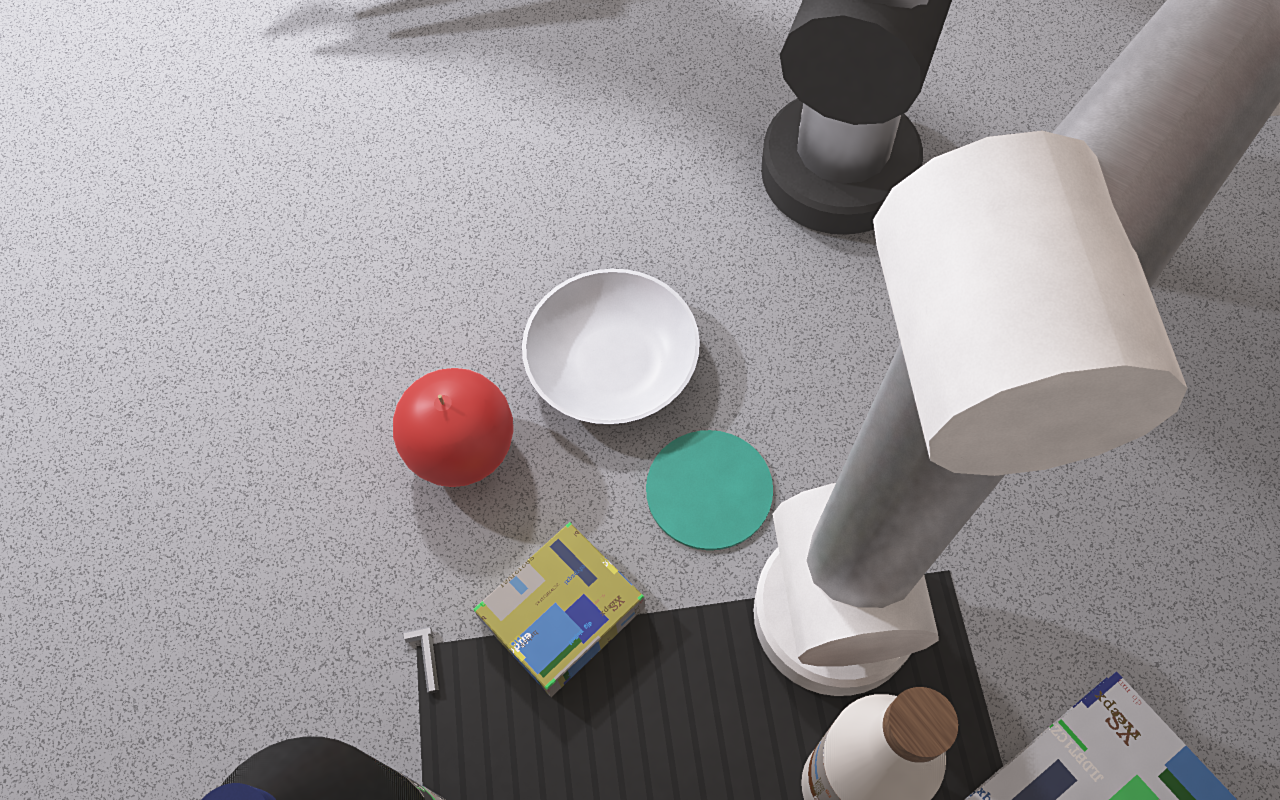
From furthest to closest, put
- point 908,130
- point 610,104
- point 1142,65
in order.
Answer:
1. point 610,104
2. point 908,130
3. point 1142,65

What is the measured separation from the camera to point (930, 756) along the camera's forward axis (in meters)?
0.468

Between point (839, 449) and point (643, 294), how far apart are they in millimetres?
189

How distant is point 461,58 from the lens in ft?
3.160

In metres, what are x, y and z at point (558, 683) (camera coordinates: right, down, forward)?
(-0.053, 0.184, 0.700)

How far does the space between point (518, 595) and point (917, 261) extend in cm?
43.1

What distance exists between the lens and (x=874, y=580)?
1.817 ft

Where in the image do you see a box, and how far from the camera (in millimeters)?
(560, 608), 711 millimeters

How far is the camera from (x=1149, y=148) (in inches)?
14.91

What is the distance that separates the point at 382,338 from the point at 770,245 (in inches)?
12.38

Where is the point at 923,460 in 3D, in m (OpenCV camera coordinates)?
(0.112, 0.024, 0.428)

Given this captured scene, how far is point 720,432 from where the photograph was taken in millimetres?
789

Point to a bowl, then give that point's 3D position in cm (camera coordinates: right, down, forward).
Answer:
[610, 346], at (-2.2, -4.1, 82.4)

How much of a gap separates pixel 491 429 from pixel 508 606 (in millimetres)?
118

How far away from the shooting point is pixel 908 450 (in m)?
0.431

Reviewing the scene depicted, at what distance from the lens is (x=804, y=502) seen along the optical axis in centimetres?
63.5

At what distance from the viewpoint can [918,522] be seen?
47.6cm

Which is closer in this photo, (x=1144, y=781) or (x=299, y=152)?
(x=1144, y=781)

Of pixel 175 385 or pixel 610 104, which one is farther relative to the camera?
pixel 610 104
